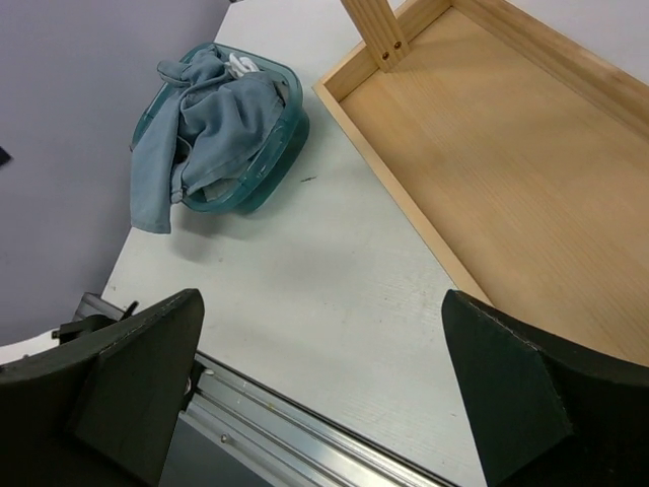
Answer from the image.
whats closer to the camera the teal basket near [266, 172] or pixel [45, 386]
Pixel [45, 386].

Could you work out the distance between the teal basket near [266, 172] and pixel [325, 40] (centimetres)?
~29 centimeters.

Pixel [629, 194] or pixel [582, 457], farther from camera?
Pixel [629, 194].

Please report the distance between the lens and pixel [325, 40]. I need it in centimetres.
~68 centimeters.

